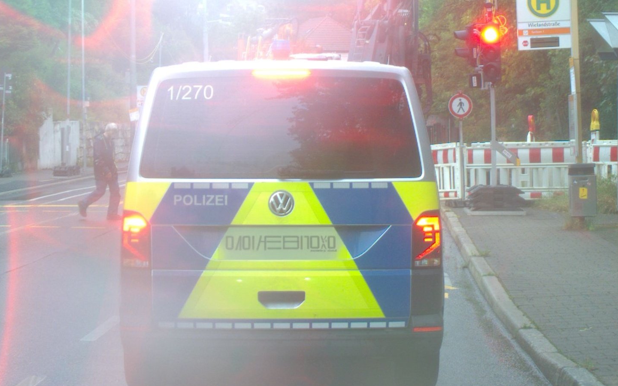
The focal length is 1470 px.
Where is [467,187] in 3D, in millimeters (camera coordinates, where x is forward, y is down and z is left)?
(27519, -98, -2952)

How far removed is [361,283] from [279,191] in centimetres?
66

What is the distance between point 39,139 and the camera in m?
45.5

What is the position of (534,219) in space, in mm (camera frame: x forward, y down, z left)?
(22186, 402, -3389)

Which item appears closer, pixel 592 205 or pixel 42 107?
pixel 592 205

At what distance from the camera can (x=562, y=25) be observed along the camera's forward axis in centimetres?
1995

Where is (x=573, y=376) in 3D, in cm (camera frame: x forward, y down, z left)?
(883, 109, -158)

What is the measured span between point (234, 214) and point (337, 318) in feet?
2.56

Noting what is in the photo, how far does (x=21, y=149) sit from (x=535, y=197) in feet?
72.0

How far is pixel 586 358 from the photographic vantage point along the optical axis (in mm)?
9700

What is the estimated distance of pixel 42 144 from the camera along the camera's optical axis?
4613 centimetres

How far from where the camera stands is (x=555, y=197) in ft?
81.6

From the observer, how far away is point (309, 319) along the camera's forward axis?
25.9ft

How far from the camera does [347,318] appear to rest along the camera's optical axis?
7.90m

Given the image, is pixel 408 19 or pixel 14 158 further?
pixel 408 19

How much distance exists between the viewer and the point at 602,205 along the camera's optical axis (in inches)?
777

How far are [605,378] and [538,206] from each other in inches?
570

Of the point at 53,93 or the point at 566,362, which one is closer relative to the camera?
the point at 566,362

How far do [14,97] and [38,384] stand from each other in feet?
117

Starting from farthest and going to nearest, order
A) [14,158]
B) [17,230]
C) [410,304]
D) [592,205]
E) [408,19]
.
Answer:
[408,19] > [14,158] > [17,230] > [592,205] > [410,304]

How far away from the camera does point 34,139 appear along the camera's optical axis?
4493 centimetres

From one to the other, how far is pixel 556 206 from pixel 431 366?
16899mm

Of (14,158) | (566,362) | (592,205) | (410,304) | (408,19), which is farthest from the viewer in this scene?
(408,19)
